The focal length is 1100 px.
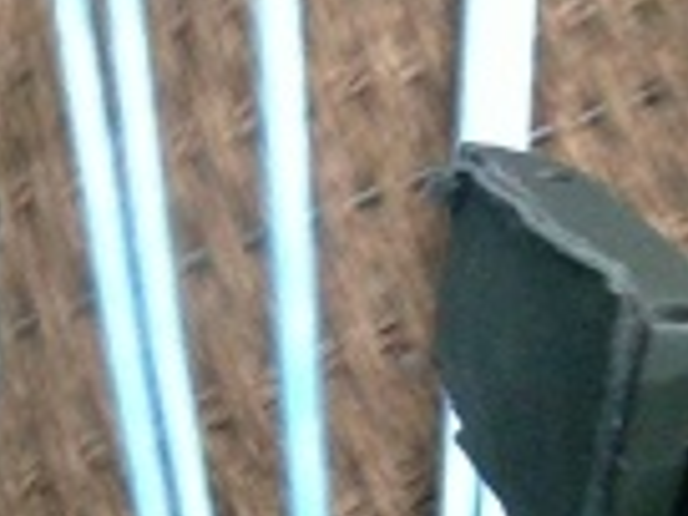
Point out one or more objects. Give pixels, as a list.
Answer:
- blue wire hangers (159, 351)

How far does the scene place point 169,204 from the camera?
0.204m

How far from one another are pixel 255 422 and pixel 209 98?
6.4 centimetres

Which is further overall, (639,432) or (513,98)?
(513,98)

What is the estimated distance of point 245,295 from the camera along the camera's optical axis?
7.90 inches

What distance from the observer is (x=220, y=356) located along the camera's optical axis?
19.6 cm

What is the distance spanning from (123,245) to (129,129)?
2.4 centimetres

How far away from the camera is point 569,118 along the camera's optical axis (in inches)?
8.85

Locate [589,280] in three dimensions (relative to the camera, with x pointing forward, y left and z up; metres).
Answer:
(0.093, -0.019, -0.002)

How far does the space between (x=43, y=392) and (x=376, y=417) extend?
0.059 meters

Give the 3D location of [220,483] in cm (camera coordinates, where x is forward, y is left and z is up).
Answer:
(18.8, 2.2, -3.9)

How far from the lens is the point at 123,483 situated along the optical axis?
185mm

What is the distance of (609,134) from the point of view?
0.738 ft

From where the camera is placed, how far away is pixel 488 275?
0.111 metres

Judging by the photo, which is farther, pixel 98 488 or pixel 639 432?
pixel 98 488

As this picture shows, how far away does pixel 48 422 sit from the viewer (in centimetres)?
18.6
